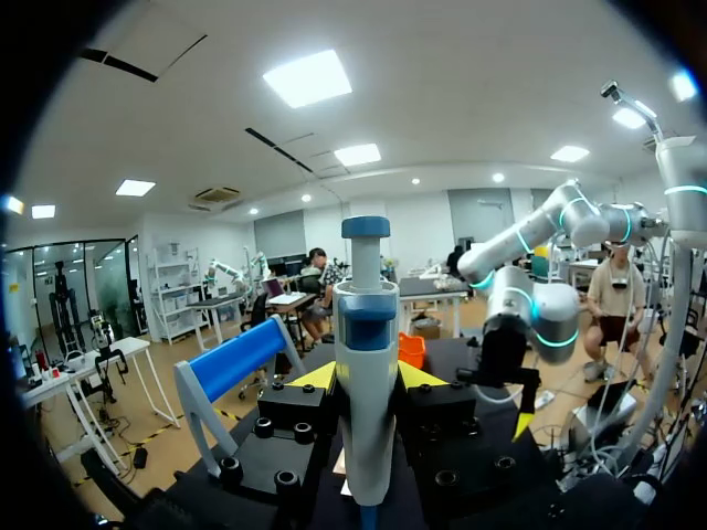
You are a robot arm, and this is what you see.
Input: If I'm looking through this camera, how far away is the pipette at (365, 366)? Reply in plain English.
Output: The depth of the pipette at (365, 366) is 7.5 cm.
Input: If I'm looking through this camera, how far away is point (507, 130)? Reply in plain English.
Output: The depth of point (507, 130) is 225.5 cm.
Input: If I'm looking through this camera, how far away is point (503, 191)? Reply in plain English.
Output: The depth of point (503, 191) is 486.3 cm.
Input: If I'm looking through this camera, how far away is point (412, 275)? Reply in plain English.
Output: The depth of point (412, 275) is 382.0 cm.
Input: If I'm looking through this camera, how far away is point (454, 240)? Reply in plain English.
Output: The depth of point (454, 240) is 520.0 cm.
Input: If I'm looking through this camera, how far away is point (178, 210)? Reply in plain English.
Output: The depth of point (178, 210) is 355.5 cm.
